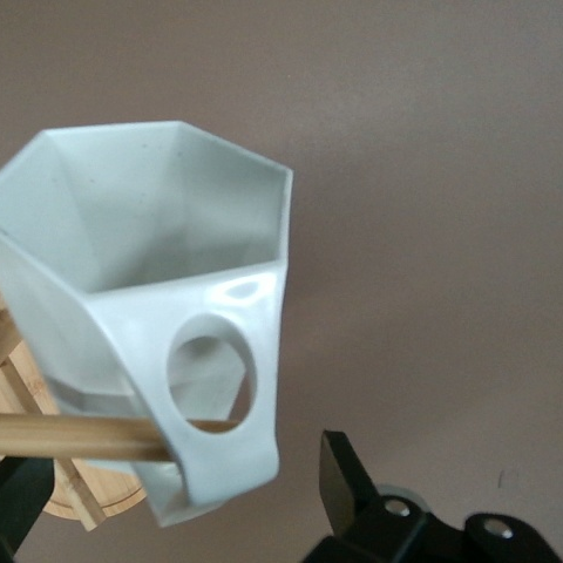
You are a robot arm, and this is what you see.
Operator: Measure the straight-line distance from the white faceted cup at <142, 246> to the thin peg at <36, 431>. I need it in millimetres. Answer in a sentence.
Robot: The segment joining the white faceted cup at <142, 246> and the thin peg at <36, 431> has a length of 99 millimetres.
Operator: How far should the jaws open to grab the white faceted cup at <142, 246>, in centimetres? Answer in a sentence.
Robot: The true width of the white faceted cup at <142, 246> is 7.9 centimetres.
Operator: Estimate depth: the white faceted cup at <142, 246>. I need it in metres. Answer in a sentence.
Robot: The depth of the white faceted cup at <142, 246> is 0.195 metres.
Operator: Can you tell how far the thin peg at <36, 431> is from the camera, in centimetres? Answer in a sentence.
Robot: The estimated depth of the thin peg at <36, 431> from the camera is 11.2 centimetres.
